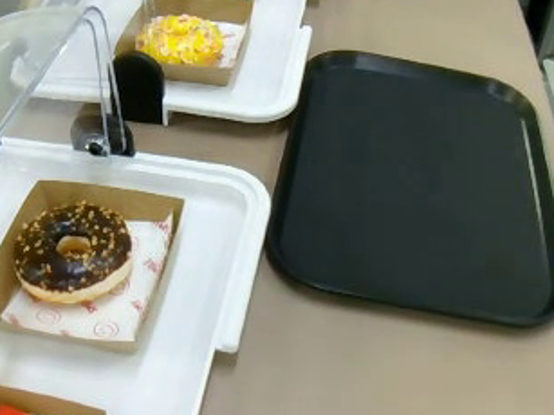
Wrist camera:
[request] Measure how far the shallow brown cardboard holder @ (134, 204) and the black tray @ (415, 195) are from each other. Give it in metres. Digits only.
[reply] 0.258
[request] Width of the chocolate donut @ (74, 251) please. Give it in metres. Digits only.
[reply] 0.094
